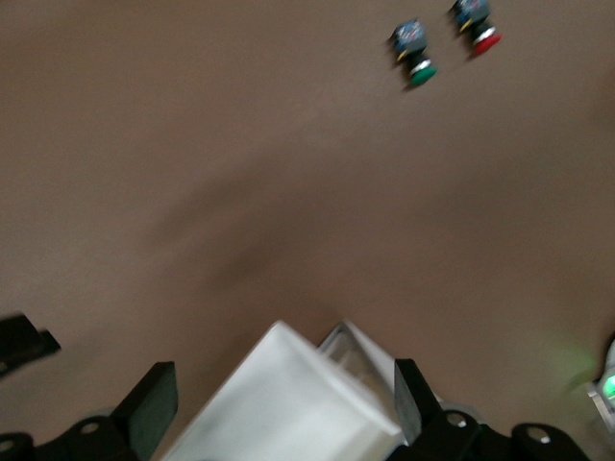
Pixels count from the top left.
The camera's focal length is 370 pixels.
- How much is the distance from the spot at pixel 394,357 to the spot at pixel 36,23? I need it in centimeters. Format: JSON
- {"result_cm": 67.7}
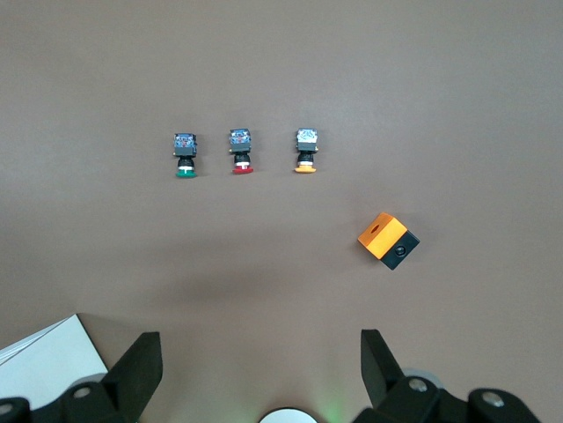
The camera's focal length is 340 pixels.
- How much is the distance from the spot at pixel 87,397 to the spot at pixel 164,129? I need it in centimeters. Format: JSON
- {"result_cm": 60.1}
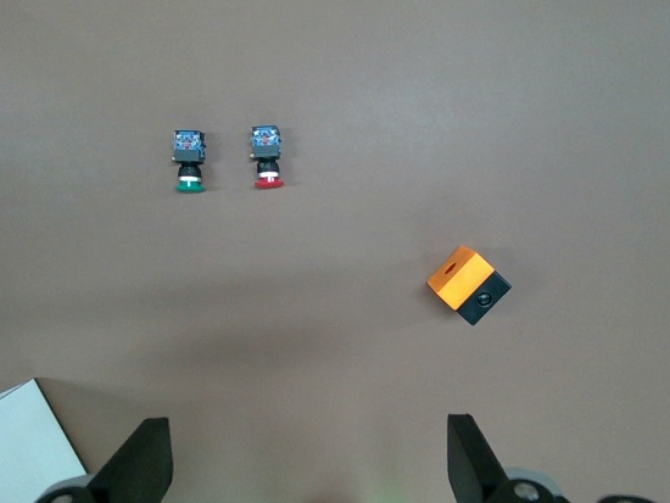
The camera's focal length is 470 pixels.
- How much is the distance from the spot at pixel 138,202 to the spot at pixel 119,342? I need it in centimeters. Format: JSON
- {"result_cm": 20.7}
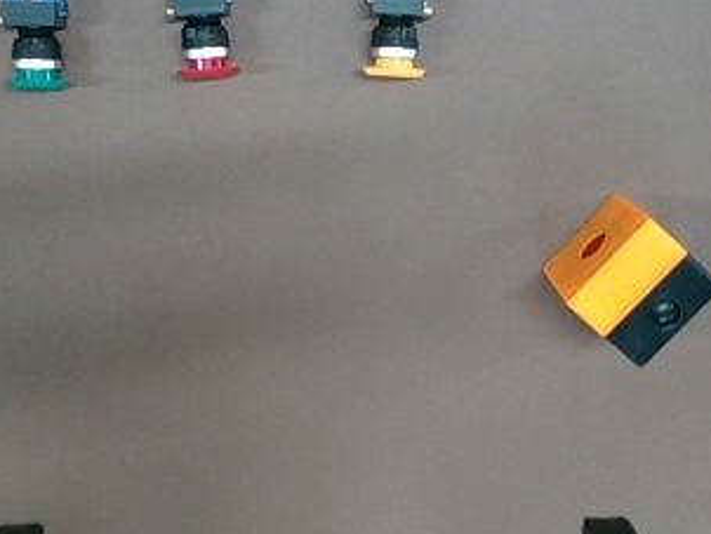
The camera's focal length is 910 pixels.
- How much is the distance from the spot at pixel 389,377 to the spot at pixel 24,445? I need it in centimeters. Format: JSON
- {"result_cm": 26.3}
